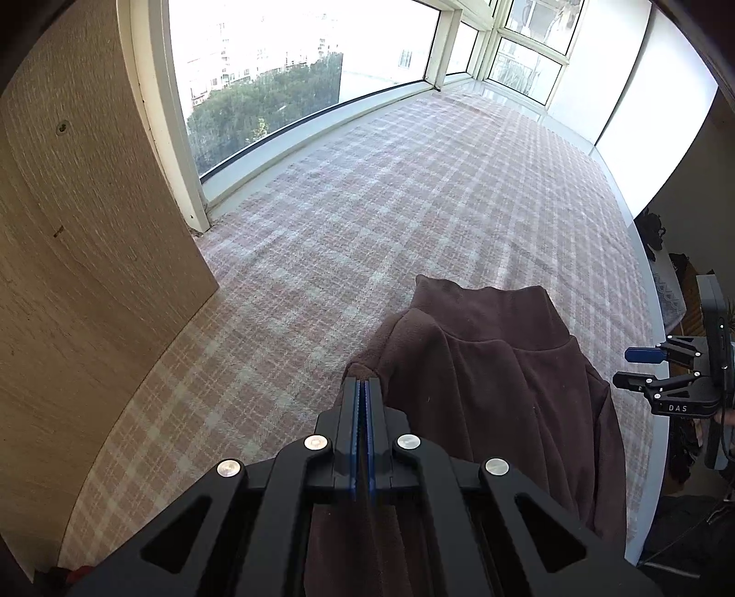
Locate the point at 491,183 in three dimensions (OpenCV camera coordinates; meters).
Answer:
(0.215, -0.213, 0.403)

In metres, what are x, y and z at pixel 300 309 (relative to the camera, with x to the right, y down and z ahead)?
(-0.058, -0.001, 0.255)

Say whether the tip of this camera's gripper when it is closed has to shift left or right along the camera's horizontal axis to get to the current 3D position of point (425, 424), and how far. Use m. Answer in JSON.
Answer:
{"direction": "right", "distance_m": 0.042}

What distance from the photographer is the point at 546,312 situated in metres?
0.257

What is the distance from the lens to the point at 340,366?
23.2 centimetres

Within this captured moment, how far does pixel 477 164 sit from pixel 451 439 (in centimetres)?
45.6

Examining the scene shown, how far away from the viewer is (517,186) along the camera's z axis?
0.414 metres

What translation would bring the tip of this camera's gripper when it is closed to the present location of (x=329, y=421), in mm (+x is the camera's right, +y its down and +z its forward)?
(-11, 3, -39)

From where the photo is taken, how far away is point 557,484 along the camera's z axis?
6.33 inches

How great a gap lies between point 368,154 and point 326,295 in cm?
27.5

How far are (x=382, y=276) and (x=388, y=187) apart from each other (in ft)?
0.509

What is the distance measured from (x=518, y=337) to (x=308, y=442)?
23.6 centimetres

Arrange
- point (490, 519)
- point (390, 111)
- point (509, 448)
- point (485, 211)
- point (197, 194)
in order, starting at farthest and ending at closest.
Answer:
point (390, 111) → point (485, 211) → point (197, 194) → point (509, 448) → point (490, 519)

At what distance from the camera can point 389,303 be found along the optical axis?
0.266 m

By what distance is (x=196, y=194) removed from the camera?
24.9 centimetres

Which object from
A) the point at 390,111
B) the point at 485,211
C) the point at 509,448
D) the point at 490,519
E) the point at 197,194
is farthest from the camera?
the point at 390,111

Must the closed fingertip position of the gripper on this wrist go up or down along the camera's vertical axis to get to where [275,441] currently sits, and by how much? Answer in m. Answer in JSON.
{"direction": "down", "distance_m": 0.067}

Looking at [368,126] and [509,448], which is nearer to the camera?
[509,448]

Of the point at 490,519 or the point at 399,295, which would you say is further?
the point at 399,295

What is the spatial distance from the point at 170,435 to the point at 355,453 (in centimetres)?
20.4

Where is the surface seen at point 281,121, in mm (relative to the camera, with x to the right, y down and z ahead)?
(-141, -327, 393)

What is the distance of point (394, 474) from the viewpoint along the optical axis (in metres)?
0.068

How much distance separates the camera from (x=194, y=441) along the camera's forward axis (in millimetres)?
185

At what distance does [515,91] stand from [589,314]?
1393mm

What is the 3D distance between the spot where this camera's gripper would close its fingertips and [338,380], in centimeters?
10.0

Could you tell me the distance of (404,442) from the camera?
7.6 cm
